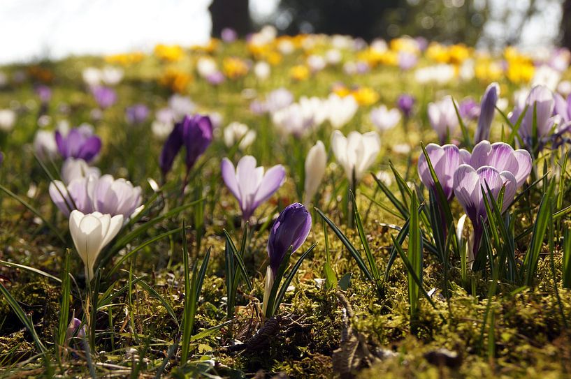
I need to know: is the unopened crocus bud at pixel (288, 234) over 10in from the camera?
yes
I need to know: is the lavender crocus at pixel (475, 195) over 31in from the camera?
no
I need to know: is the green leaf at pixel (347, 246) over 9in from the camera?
yes
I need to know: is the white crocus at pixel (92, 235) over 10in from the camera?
yes
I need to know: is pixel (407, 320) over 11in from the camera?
yes
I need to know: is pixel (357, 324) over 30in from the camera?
no
